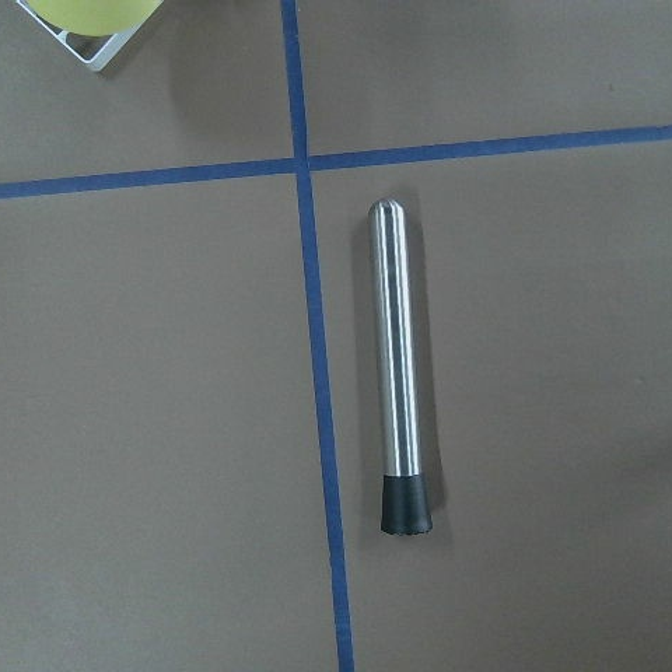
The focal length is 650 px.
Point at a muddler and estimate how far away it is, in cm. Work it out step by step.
Position in the image: (399, 378)
Edges: (393, 199), (407, 533)
Span in pixels = √((407 - 393)² + (533 - 199)²) = 334 px
Physical span ≈ 20.6 cm
Depth = focal length · physical span / span in pixels = 650 · 20.6 / 334 = 40.1 cm
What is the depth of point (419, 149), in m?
0.423
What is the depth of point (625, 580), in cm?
42.0
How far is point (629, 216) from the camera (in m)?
0.422
